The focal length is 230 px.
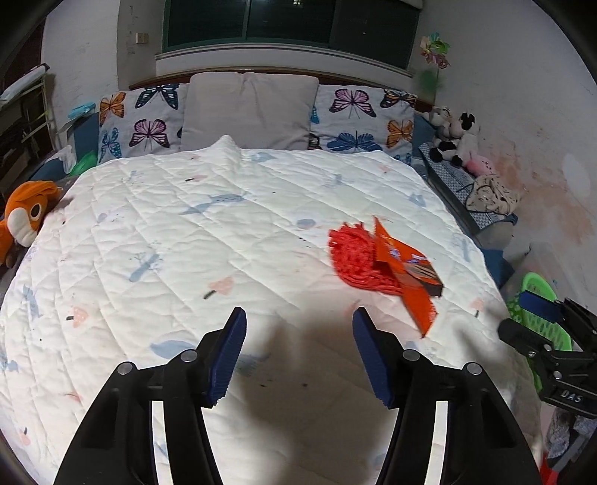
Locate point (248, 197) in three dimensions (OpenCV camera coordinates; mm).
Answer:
(-68, -77, 303)

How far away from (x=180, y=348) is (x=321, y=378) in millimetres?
119

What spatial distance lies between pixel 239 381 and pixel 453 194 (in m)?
1.189

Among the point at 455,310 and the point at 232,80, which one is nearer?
the point at 455,310

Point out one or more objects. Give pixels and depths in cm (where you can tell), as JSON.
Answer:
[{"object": "red fringed cloth", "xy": [355, 257], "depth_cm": 20.1}, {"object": "green perforated plastic basket", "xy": [537, 288]}, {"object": "white quilted bed cover", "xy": [231, 238], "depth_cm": 25.1}, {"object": "orange crinkled snack wrapper", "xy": [409, 274], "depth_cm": 18.4}]

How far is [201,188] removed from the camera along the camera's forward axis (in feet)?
1.008

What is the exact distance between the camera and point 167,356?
0.515 feet

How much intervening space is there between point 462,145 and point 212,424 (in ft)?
4.525

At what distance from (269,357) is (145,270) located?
162 mm

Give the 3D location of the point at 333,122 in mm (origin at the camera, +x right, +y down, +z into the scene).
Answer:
(158, -580, 892)

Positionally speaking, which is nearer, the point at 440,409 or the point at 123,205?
the point at 440,409

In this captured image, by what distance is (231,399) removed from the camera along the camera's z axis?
0.472ft

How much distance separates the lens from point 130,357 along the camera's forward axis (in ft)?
0.486

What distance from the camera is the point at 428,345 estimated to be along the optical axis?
0.187 m

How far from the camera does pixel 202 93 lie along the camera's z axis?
0.758m

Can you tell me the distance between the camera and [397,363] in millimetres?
73

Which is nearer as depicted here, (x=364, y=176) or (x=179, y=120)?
(x=364, y=176)

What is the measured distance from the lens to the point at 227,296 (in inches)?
7.99
